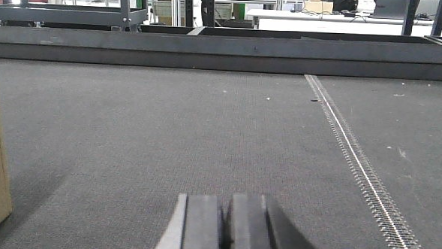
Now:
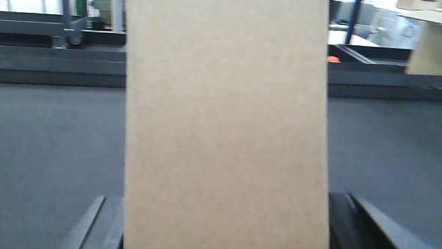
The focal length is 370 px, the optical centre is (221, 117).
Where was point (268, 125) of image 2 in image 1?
out of view
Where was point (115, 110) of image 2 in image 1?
[173, 90]
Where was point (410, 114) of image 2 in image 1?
out of view
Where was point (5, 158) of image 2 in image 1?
[38, 132]
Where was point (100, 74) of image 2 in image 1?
[158, 51]
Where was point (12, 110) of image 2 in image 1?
[57, 86]
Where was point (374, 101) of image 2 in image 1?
out of view
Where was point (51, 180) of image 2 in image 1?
[88, 159]
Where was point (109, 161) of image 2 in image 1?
[164, 140]
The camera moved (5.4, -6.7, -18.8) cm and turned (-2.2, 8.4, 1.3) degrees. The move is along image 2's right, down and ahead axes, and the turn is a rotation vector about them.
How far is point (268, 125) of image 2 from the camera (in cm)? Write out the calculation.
Match in image 1: out of view, so can't triangulate
Depth by eye ≈ 8.6 cm
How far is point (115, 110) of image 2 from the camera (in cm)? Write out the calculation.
Match in image 1: (173, 90)
Lens distortion: small
With the camera's turn undone = (173, 90) rotated by (2.2, -8.4, -1.3) degrees = (115, 76)
Disparity in y = 76 - 110 = -34 px
Pixels from centre = 76 - 117 = -41 px
Depth = (focal length * move down - pixels from centre * move ahead) / disparity = (370 * (-6.7) - (-41) * (-18.8)) / (-34) = (-2479 - 770.8) / (-34) = -3249.8 / (-34) = 95.6 cm
